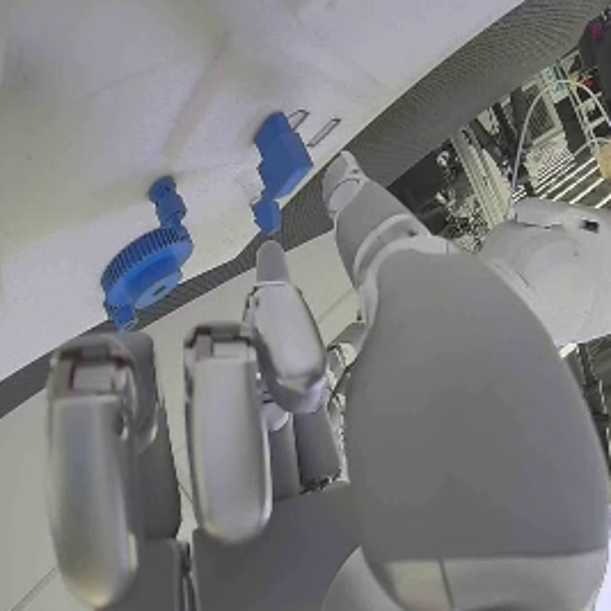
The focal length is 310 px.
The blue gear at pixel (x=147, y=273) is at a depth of 17.8 cm.
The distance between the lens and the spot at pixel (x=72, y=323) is 18.7 cm.
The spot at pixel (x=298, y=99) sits 13.5 cm from the camera.
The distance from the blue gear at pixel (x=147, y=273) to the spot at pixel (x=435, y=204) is 182.6 cm.
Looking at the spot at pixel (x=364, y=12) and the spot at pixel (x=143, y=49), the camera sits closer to the spot at pixel (x=143, y=49).
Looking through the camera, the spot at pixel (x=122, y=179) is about 11.4 cm away.
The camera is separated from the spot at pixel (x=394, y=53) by 13.9 cm.
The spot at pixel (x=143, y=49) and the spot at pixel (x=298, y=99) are 8.1 cm apart.
